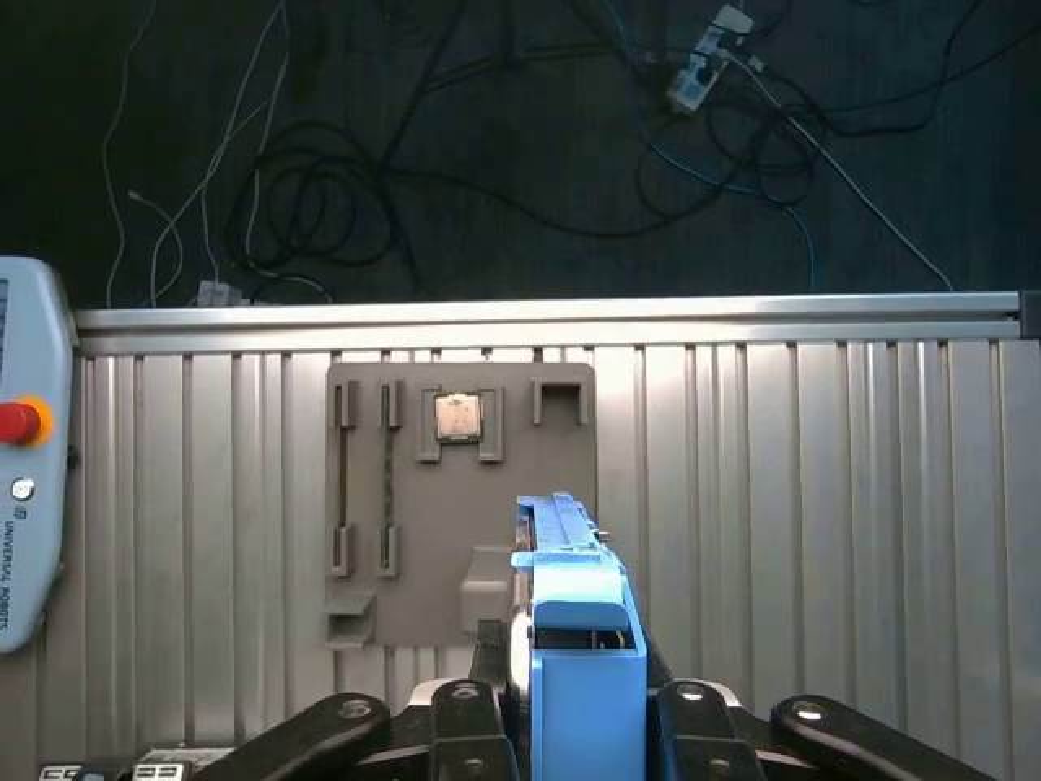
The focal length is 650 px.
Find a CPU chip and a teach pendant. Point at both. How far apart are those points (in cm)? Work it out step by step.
CPU chip: at (461, 420), depth ≈ 48.4 cm
Teach pendant: at (25, 472), depth ≈ 47.3 cm
Offset in the image plane ≈ 32.6 cm
Depth offset = 48.4 − 47.3 = 1.1 cm
Straight-line distance = √(offset in the image plane² + depth offset²) = √(32.6² + 1.1²) = 32.6 cm
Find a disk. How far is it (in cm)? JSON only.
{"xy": [579, 641], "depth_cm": 11.9}
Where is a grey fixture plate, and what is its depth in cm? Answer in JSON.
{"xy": [366, 488], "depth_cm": 49.3}
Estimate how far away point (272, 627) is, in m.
0.50
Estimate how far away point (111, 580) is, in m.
0.50
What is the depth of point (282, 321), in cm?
50.8
